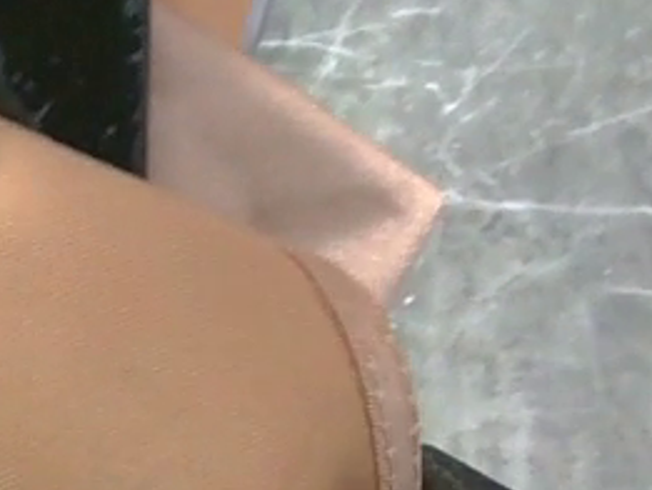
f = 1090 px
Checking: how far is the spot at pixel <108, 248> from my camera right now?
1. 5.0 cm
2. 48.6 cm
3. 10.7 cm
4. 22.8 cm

3. 10.7 cm

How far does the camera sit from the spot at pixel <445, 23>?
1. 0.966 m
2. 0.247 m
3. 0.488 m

3. 0.488 m

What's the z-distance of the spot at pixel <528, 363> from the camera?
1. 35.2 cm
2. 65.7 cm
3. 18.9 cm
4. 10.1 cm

1. 35.2 cm

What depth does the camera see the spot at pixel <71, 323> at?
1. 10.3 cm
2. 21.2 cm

1. 10.3 cm

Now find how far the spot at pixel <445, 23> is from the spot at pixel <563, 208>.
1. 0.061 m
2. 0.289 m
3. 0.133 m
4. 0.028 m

3. 0.133 m

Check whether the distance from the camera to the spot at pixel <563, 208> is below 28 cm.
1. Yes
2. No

2. No

